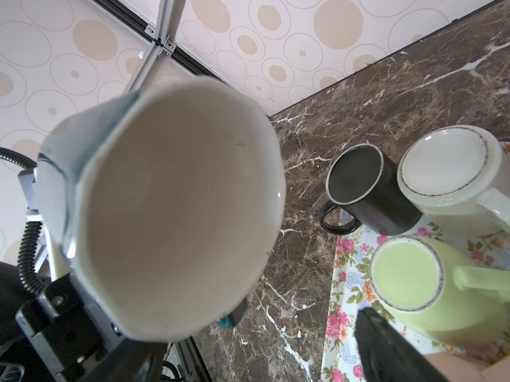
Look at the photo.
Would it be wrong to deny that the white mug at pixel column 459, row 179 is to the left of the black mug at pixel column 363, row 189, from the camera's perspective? no
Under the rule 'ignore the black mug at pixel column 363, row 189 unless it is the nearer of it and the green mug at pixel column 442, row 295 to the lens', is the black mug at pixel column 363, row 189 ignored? yes
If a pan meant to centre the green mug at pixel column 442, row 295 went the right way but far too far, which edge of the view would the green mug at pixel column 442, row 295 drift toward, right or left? left
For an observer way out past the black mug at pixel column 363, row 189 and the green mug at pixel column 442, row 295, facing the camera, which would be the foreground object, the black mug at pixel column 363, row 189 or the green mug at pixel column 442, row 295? the black mug
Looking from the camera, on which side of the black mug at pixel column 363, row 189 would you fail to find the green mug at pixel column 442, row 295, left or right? left
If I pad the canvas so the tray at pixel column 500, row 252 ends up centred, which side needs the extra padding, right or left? right
